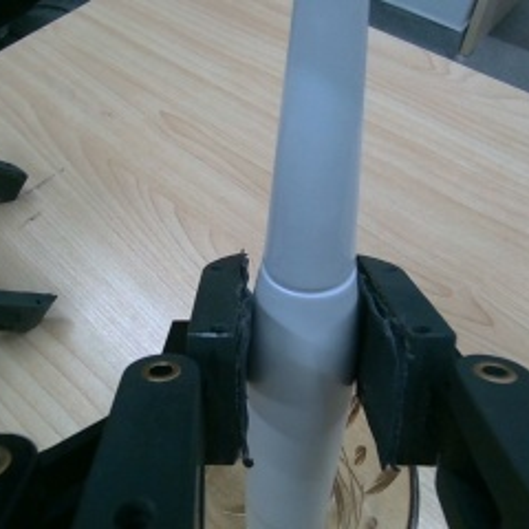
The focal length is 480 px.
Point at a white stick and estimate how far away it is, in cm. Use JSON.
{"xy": [300, 362], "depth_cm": 8.9}
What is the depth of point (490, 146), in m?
0.316
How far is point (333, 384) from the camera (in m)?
0.092
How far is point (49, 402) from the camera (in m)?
0.233
